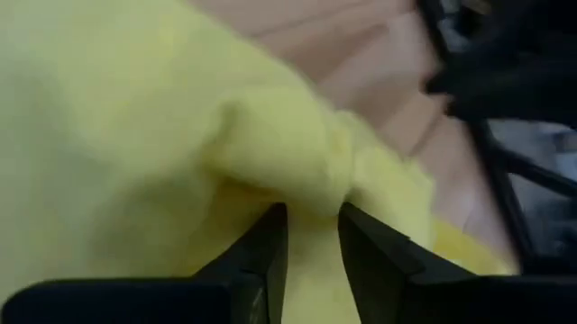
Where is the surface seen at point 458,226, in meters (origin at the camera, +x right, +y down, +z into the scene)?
(0.210, 0.077, 0.363)

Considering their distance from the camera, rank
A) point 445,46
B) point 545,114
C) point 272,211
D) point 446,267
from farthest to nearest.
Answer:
point 445,46 → point 545,114 → point 272,211 → point 446,267

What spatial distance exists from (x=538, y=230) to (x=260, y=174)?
618 mm

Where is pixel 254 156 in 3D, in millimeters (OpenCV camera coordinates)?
(-12, -3, 97)

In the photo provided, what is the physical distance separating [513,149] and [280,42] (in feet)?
1.472

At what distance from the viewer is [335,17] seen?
0.877 ft

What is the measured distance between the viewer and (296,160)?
0.097 metres

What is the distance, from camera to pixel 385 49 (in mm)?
320

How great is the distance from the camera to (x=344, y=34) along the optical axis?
0.891 ft

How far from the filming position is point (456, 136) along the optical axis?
41.5cm

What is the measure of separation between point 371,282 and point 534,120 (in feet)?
0.540

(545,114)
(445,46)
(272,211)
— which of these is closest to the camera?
(272,211)

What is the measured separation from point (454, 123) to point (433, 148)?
0.099 metres

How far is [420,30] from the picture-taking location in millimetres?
401

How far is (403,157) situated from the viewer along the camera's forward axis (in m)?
0.301

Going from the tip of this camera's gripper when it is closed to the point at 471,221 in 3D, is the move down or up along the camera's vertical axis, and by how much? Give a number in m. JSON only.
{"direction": "down", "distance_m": 0.058}

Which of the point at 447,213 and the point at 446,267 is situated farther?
the point at 447,213

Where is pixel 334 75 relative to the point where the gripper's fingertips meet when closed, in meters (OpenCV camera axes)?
(0.027, -0.096, 0.139)

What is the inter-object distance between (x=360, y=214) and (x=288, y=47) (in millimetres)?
163

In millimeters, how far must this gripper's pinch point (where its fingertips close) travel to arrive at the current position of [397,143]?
217

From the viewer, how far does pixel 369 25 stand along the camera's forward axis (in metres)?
0.307

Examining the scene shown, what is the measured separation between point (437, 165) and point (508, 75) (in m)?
0.211

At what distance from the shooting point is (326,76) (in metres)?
0.241

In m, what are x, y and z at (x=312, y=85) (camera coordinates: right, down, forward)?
(0.017, -0.062, 0.226)

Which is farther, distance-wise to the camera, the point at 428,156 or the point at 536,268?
the point at 536,268

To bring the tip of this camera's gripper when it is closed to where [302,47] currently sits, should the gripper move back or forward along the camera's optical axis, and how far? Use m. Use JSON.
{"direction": "forward", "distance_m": 0.117}
